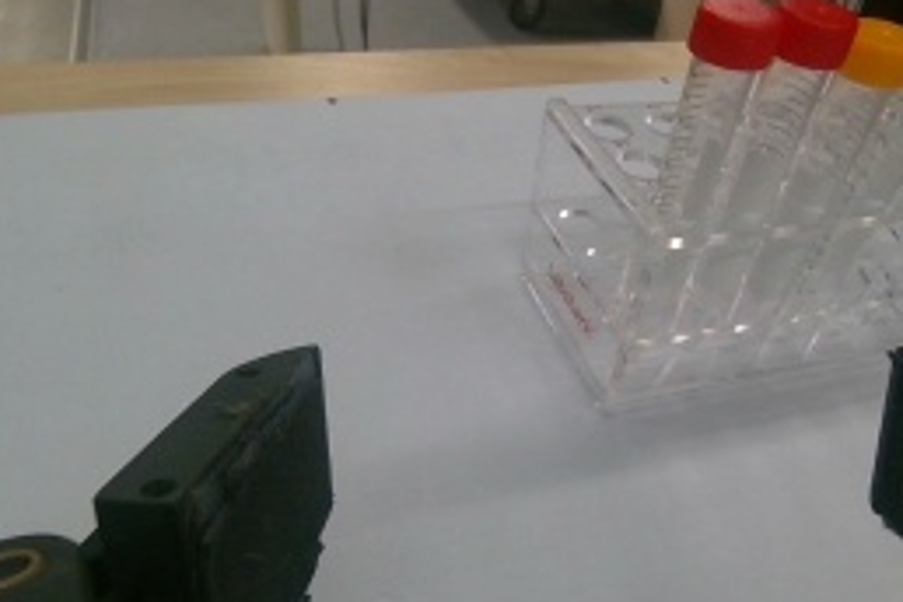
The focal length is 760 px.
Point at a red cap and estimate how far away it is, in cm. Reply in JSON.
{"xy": [733, 33], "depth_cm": 17.8}
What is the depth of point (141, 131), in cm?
34.4
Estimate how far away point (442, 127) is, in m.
0.383
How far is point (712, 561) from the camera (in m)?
0.221
